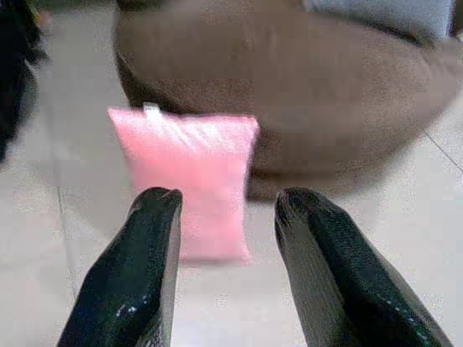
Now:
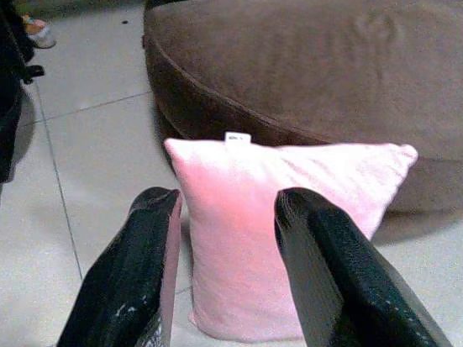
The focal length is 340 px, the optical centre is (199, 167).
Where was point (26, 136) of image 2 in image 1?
[29, 107]
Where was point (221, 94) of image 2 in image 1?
[149, 81]
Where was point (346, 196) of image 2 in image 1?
[213, 150]
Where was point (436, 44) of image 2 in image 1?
[298, 53]
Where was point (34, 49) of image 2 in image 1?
[40, 37]
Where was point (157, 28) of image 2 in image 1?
[117, 31]
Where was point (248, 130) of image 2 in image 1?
[168, 105]
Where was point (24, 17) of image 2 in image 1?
[33, 10]
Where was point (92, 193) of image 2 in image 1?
[76, 153]
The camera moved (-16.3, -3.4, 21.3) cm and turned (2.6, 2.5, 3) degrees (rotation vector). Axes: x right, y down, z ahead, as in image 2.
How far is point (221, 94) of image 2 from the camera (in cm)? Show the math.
Same point in image 1: (149, 81)
Lens distortion: small
Corrected for the turn = (149, 81) rotated by (-2.6, -2.5, -3) degrees = (130, 100)
Shift in x = 130 − 221 = -91 px
Pixels from centre = 130 − 199 = -69 px
Depth = (focal length × move right − pixels from centre × move ahead) ÷ shift = (340 × (-16.3) − (-69) × 21.3) ÷ (-91) = (-5542 − (-1469.7)) ÷ (-91) = -4072.3 ÷ (-91) = 44.8 cm
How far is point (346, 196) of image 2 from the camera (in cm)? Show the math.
Same point in image 1: (213, 150)
Lens distortion: small
Corrected for the turn = (213, 150) rotated by (-2.6, -2.5, -3) degrees = (198, 165)
Shift in x = 198 − 346 = -148 px
Pixels from centre = 198 − 199 = -1 px
Depth = (focal length × move right − pixels from centre × move ahead) ÷ shift = (340 × (-16.3) − (-1) × 21.3) ÷ (-148) = (-5542 − (-21.3)) ÷ (-148) = -5520.7 ÷ (-148) = 37.3 cm
